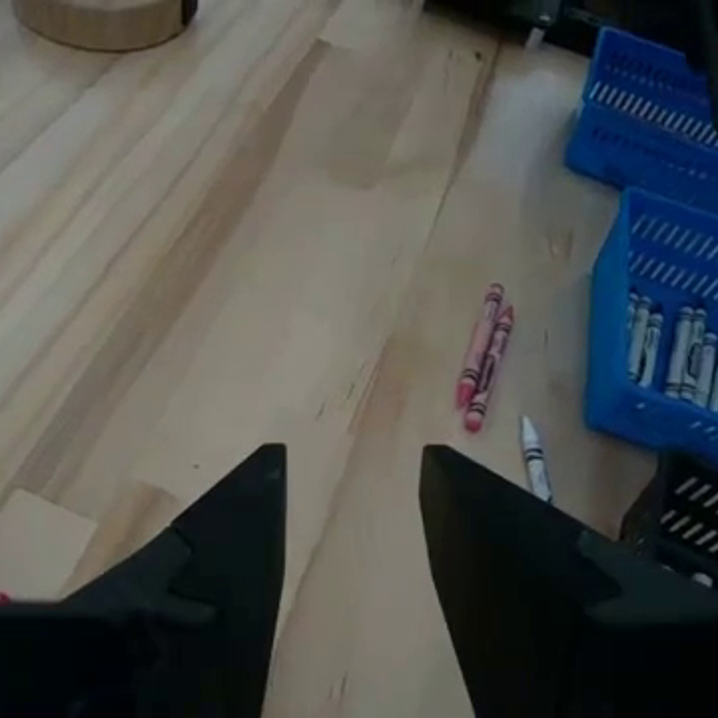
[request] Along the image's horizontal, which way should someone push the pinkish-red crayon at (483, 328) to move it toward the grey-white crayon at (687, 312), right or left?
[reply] Right
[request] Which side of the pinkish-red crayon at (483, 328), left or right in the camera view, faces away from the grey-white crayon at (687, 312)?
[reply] Left
